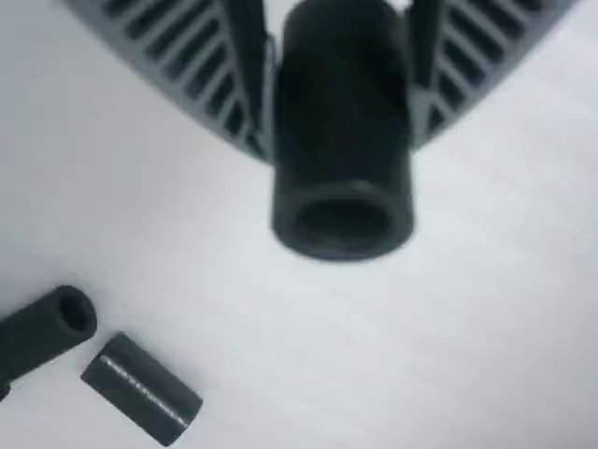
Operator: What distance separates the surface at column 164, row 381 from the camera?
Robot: approximately 9.1 inches
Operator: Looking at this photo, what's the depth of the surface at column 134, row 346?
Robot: approximately 9.5 inches
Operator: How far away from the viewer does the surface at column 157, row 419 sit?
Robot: approximately 8.7 inches
